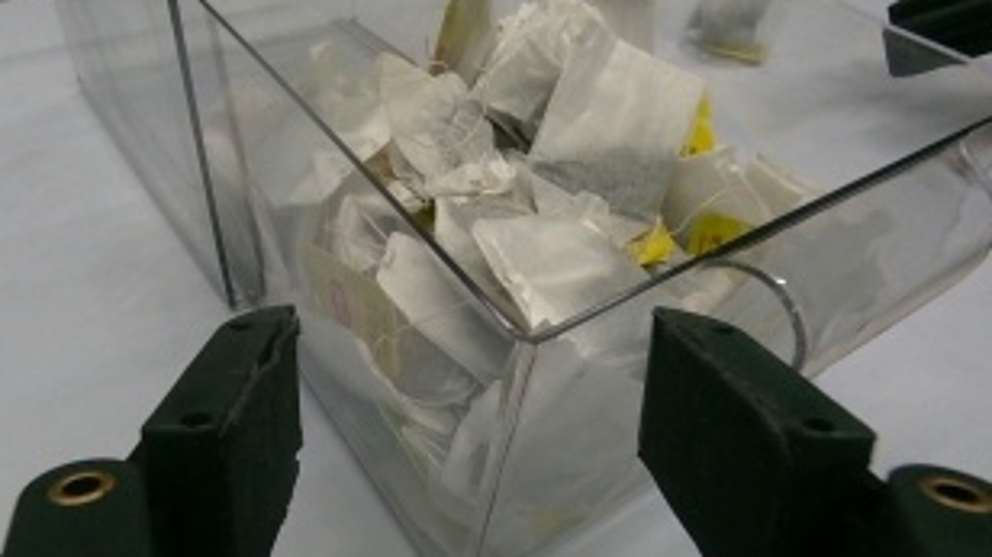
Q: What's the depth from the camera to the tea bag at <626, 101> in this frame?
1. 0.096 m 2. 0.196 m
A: 2.
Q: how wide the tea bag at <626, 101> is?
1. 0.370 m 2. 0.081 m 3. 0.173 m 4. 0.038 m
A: 4.
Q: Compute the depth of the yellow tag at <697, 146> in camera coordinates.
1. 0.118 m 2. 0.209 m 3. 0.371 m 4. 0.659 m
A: 2.
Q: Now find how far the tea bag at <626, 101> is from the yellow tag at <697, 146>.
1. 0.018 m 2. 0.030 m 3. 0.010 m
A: 2.
